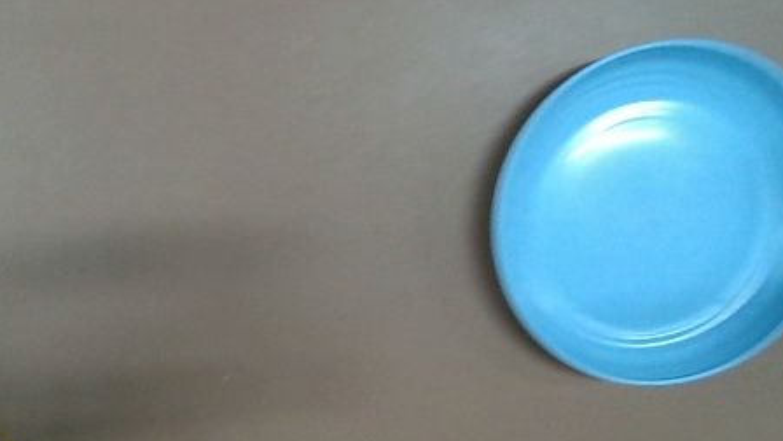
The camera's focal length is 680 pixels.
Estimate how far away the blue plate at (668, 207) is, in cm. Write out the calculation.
Physical size ~ 19.7 cm
Edges: (668, 41), (668, 382)
Size in the image = 382 - 41 = 341 px
Distance from the camera = focal length * physical size / size in the image = 680 * 19.7 / 341 = 39.3 cm
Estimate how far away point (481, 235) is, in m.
0.410
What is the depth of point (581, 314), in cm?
40.9
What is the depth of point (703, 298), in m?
0.408
